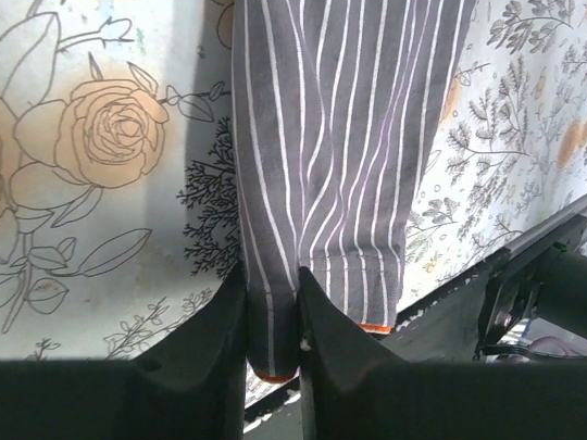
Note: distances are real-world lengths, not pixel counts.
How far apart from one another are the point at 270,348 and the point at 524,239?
30.8cm

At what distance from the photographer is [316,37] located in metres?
0.136

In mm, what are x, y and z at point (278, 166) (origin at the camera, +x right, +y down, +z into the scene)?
(-4, -15, 130)

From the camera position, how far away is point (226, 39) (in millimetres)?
120

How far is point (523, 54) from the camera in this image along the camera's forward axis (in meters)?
0.251

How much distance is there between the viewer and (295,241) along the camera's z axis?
0.438 feet

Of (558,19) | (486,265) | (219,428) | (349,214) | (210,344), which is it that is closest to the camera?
(219,428)

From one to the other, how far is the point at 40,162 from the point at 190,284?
0.189ft

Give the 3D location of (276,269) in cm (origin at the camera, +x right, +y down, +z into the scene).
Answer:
(-0.5, 1.4, 12.7)

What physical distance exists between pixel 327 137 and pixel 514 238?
26.2 centimetres

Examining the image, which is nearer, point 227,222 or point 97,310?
point 97,310

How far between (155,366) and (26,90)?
0.062m

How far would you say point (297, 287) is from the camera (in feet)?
0.414

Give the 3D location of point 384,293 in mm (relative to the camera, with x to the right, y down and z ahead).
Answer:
(33, 27, 172)

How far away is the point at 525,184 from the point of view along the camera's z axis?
0.326 meters

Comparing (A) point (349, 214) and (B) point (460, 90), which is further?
(B) point (460, 90)

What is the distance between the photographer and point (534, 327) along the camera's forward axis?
1.450ft

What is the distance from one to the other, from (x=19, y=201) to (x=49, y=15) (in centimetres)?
3.9

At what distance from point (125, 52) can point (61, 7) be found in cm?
1.6

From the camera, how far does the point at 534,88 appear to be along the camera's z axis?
279 millimetres

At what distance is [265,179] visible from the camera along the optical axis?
0.128 meters

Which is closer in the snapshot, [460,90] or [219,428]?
[219,428]

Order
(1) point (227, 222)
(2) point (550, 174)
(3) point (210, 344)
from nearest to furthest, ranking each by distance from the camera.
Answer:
(3) point (210, 344) → (1) point (227, 222) → (2) point (550, 174)
